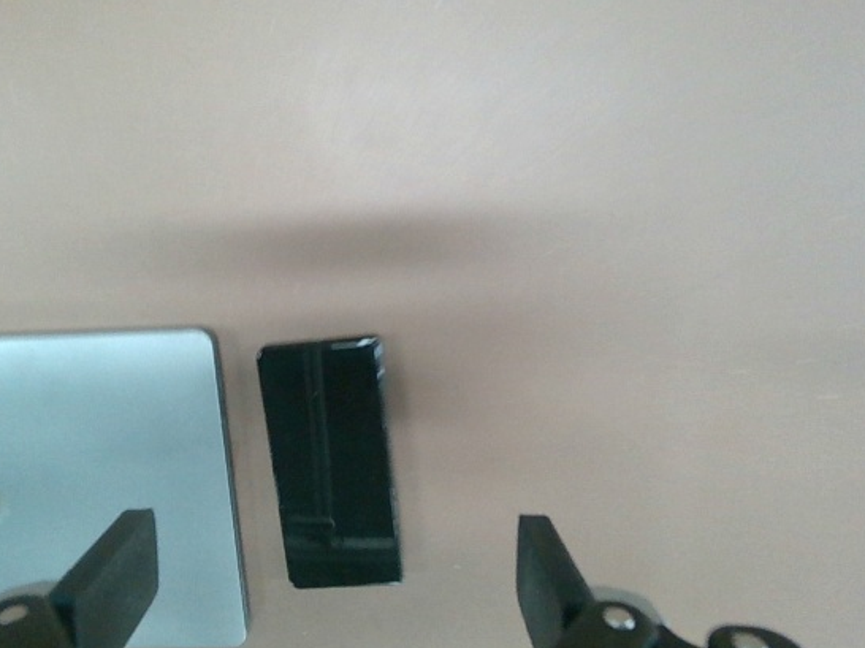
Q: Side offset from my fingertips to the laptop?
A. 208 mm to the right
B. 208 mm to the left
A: B. 208 mm to the left
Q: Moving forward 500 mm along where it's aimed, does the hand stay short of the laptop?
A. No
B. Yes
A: A. No
